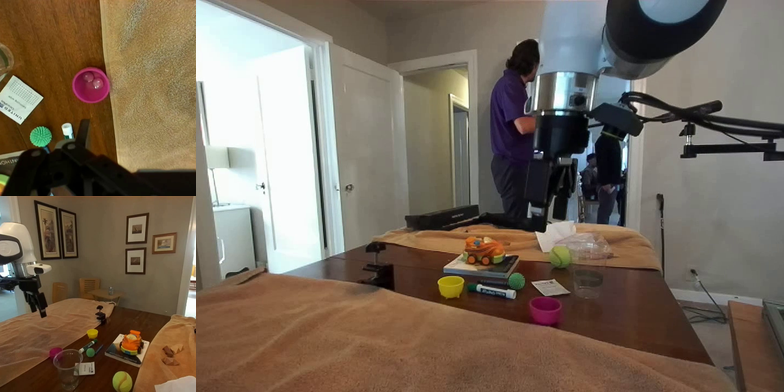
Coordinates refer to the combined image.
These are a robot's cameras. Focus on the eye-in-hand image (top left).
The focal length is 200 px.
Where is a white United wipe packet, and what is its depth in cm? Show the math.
Pixel: (16, 100)
Edges: (2, 89), (31, 111)
Size in pixels = sqrt((31 - 2)^2 + (111 - 89)^2) = 36 px
True size ≈ 6.5 cm
Distance from the camera = focal length * true size / size in pixels = 200 * 6.5 / 36 = 36.1 cm
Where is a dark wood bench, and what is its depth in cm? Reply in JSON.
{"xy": [51, 41], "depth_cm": 32.3}
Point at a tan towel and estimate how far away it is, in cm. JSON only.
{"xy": [190, 68], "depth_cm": 33.4}
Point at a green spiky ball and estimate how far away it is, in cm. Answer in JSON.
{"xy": [41, 137], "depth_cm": 37.8}
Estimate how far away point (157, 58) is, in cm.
32.7
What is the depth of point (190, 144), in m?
0.407
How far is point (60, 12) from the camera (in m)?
0.304
